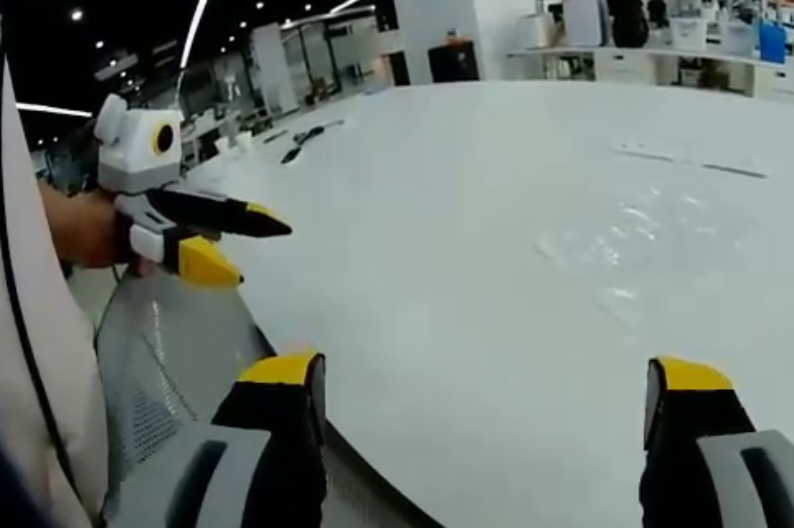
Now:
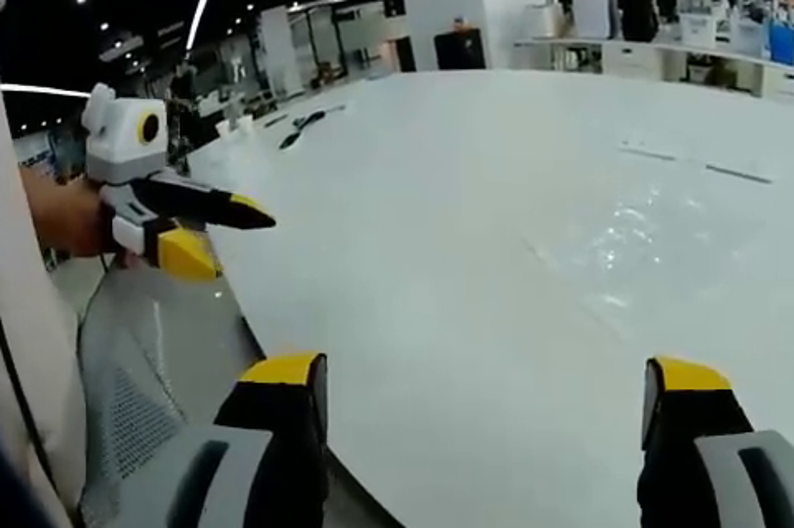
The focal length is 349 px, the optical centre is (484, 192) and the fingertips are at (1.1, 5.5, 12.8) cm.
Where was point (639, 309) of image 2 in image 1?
[646, 303]
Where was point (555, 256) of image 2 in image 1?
[562, 254]
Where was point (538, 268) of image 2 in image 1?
[543, 269]
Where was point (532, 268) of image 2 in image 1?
[535, 270]
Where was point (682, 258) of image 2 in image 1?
[683, 254]
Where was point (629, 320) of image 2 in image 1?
[637, 311]
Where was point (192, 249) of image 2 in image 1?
[213, 256]
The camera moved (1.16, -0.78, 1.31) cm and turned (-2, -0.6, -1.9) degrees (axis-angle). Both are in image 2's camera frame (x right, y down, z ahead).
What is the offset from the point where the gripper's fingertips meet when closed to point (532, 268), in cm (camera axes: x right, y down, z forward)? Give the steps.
Same point in image 1: (535, 270)
Lens distortion: too large to triangulate
Estimated depth ≈ 33.8 cm
Right of the camera ≈ 4.8 cm
Down from the camera ≈ 7.5 cm
Offset = (right, down, depth) - fingertips = (4.8, 7.5, 33.8) - (1.1, 5.5, 12.8) = (3.7, 2.0, 21.0) cm
Between the fingers? no
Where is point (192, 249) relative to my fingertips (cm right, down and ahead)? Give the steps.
Same point in image 1: (213, 256)
Lens distortion: too large to triangulate
Estimated depth ≈ 17.4 cm
Right of the camera ≈ -20.0 cm
Down from the camera ≈ 3.9 cm
Offset = (right, down, depth) - fingertips = (-20.0, 3.9, 17.4) - (1.1, 5.5, 12.8) = (-21.1, -1.6, 4.6) cm
Between the fingers? no
